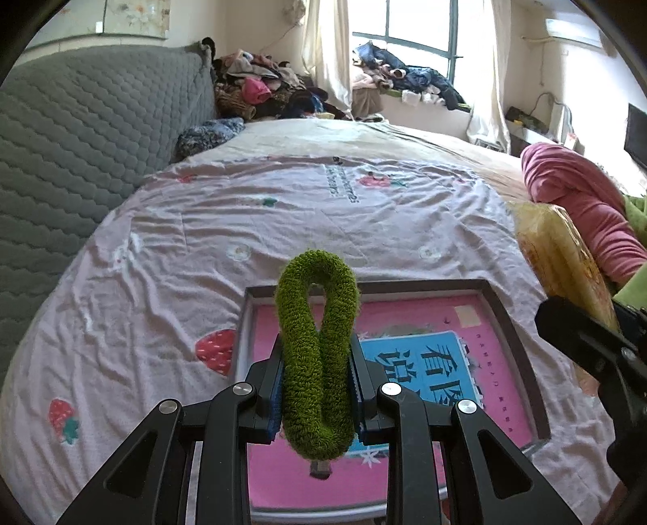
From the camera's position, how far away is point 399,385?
0.259 feet

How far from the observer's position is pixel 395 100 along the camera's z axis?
1.96 m

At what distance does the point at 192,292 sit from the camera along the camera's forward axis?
290mm

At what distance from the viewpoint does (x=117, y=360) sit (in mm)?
212

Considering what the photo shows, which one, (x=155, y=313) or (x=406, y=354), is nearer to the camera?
(x=406, y=354)

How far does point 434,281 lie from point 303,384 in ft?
0.80

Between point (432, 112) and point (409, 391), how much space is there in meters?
2.87

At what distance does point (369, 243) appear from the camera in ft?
1.17

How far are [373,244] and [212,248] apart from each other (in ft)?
0.78

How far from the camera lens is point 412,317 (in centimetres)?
27.4

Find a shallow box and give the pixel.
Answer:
(497,370)

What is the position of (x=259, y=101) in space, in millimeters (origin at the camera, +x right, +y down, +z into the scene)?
(-354, -1020, 1162)

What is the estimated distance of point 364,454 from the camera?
0.17 meters

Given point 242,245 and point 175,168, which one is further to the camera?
point 175,168

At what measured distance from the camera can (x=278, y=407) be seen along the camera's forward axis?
0.08 m

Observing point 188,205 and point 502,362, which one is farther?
point 188,205

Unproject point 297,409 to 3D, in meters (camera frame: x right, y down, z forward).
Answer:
(-0.008, 0.049, 0.082)

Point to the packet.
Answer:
(562, 259)

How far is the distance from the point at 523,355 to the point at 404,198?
0.37 metres
